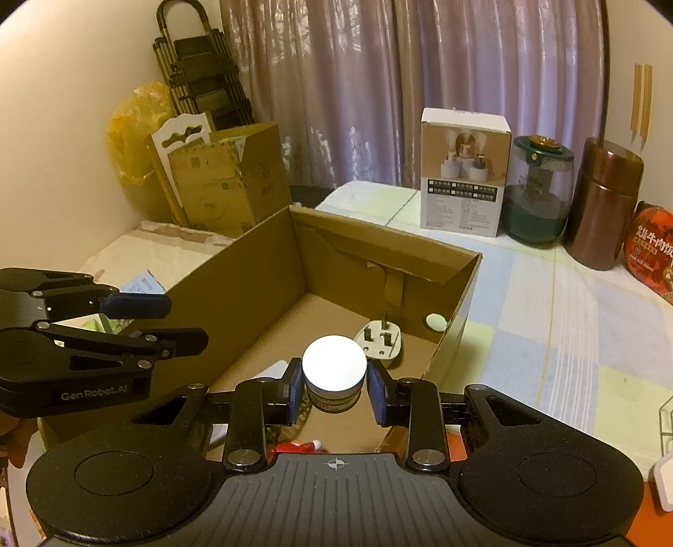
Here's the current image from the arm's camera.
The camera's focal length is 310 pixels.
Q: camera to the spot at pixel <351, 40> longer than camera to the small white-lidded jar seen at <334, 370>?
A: Yes
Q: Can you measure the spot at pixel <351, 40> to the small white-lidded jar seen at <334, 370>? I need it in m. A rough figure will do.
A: Somewhere around 1.49 m.
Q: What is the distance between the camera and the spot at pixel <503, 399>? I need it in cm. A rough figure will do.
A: Roughly 8 cm from the viewpoint.
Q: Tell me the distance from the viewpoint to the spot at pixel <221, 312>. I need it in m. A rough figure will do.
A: Estimated at 0.30 m.
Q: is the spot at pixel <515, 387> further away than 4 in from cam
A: Yes
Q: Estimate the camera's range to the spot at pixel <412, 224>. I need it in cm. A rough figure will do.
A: Close to 51 cm.
